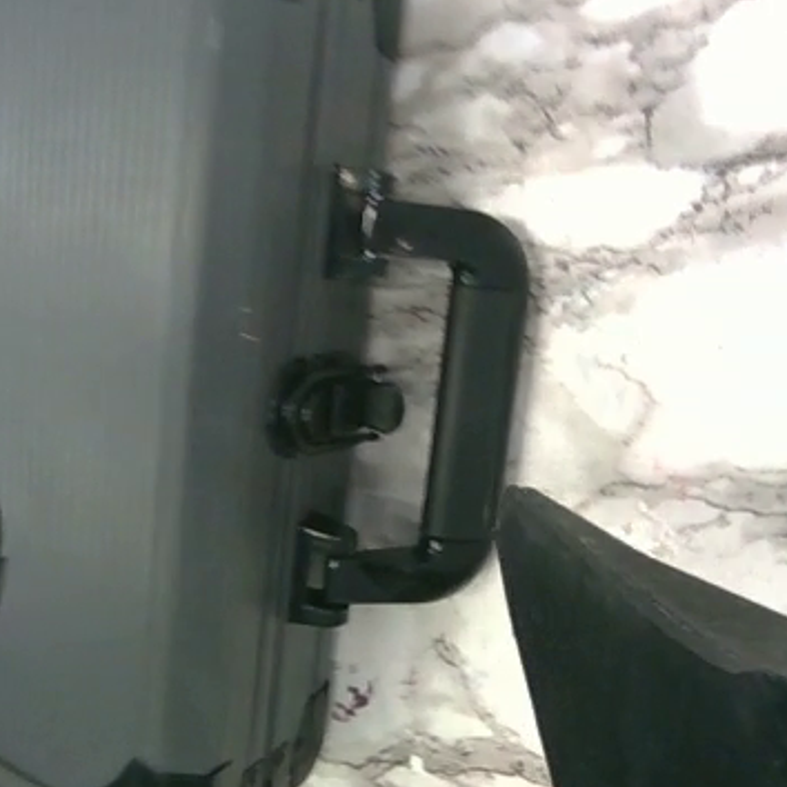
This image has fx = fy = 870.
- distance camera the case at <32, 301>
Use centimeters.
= 28.7
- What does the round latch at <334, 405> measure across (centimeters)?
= 3.1
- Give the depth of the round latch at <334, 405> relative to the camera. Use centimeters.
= 28.3
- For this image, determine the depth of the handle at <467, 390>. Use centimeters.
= 29.2
